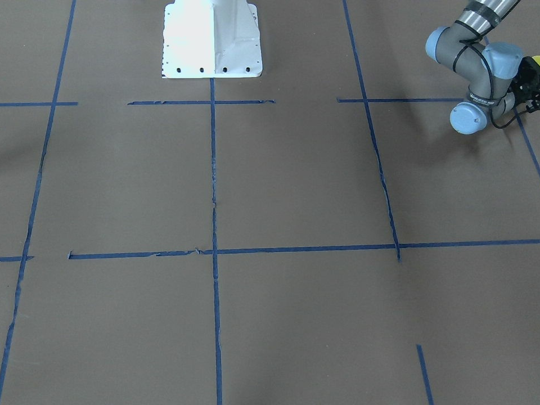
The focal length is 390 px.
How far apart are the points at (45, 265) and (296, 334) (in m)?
0.535
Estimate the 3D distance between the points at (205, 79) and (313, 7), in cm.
42.2
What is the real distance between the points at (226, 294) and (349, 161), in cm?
43.7
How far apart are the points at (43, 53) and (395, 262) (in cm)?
103.6
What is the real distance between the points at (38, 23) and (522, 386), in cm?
143.8
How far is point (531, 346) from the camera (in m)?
0.782
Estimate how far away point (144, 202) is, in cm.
87.7
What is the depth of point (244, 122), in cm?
97.3
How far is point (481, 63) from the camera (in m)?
0.826
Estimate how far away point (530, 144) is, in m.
0.987
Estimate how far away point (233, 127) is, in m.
0.966
